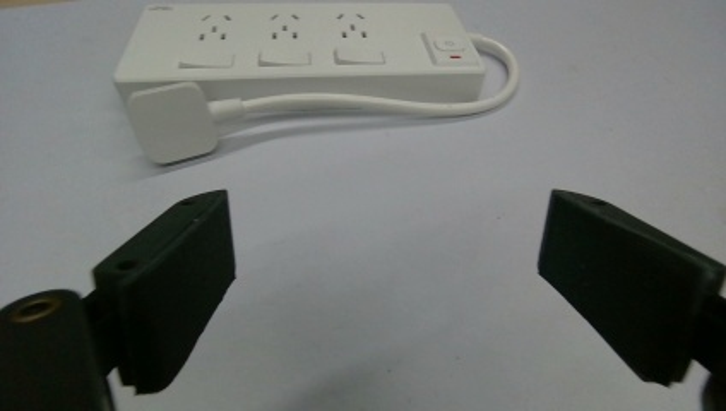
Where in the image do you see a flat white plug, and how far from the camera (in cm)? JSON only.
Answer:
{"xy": [172, 122], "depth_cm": 18.2}

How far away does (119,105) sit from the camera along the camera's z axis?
0.726 feet

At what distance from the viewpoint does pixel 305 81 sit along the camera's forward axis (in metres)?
0.21

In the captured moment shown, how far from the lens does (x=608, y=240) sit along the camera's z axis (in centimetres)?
7.9

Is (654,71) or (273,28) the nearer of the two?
(273,28)

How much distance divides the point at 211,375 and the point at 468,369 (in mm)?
96

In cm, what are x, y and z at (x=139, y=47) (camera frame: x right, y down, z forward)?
(-13.2, -9.3, 21.7)

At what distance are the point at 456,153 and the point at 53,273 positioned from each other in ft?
0.66

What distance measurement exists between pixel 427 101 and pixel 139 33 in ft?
0.60

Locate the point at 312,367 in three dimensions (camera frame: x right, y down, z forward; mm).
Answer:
(-19, 60, 139)

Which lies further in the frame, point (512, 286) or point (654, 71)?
point (654, 71)

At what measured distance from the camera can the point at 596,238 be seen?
0.08 meters

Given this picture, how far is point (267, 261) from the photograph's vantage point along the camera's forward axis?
16.4cm

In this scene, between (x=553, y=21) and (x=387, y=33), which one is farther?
(x=553, y=21)

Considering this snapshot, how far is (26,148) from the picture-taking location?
19.7 centimetres

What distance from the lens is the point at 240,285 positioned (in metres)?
0.16

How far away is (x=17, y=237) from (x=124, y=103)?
0.09 meters

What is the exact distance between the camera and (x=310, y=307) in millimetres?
153

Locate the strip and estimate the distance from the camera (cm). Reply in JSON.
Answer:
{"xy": [300, 47], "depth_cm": 22.6}
